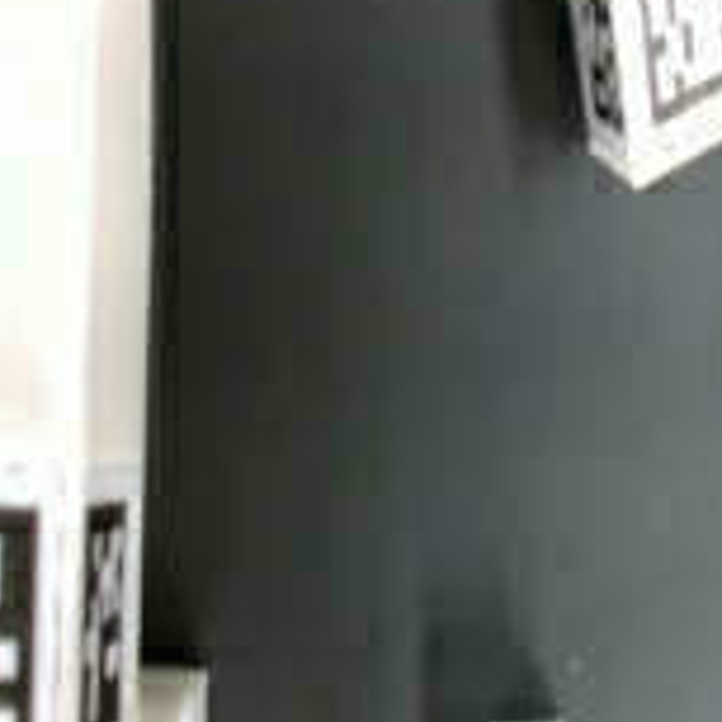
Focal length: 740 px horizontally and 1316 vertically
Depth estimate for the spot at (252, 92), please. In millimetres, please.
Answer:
Around 174 millimetres
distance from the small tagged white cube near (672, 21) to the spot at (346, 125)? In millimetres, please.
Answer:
Around 72 millimetres
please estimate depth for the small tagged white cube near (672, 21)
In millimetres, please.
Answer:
Around 144 millimetres
